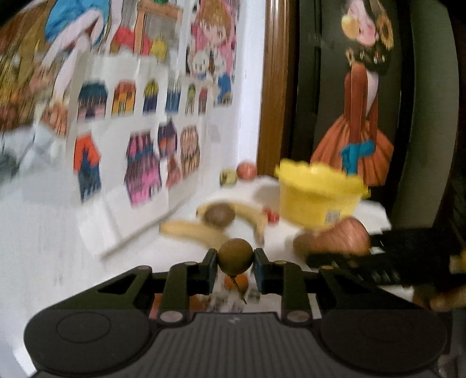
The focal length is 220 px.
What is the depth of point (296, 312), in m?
0.062
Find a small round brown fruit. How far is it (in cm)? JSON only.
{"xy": [235, 253], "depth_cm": 13.6}
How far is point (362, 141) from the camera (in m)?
0.927
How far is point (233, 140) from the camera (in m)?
0.666
